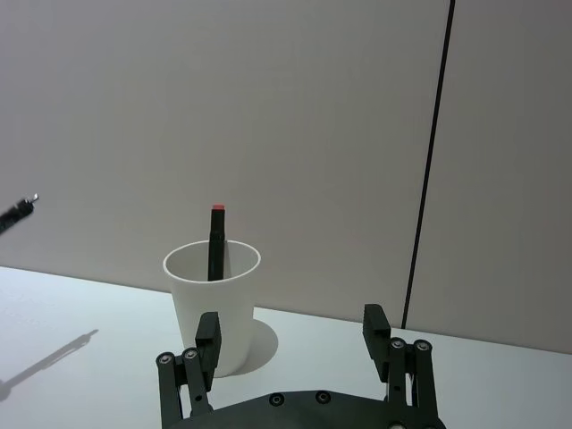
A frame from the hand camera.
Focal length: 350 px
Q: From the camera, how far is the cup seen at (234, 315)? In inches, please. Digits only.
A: 12.1
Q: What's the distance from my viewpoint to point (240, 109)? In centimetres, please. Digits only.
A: 36.9
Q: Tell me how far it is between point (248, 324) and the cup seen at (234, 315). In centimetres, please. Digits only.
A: 2.7
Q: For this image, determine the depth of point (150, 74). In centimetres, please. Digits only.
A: 38.1
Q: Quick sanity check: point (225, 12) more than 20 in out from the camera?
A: No.
